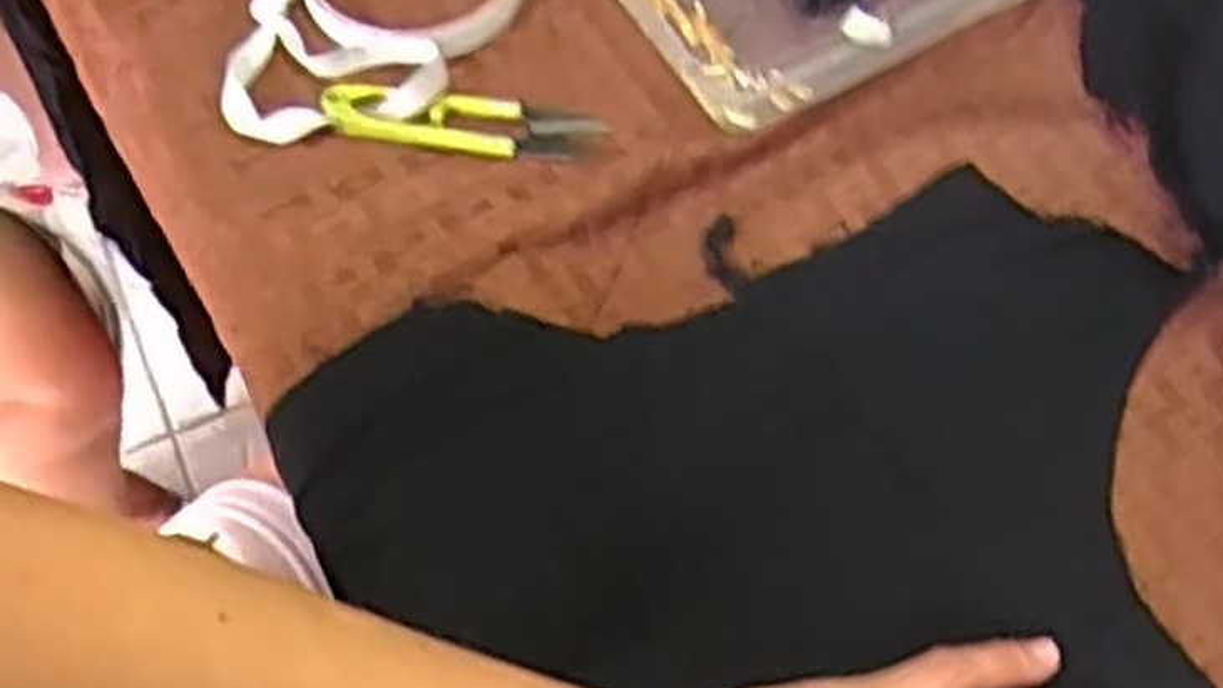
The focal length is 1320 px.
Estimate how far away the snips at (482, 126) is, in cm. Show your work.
Edges: (321, 106), (603, 142)
True span ≈ 10.3 cm
Span in the image = √((603 - 321)² + (142 - 106)²) = 284 px
Distance from the camera = focal length · true span / span in the image = 1320 · 10.3 / 284 = 47.9 cm
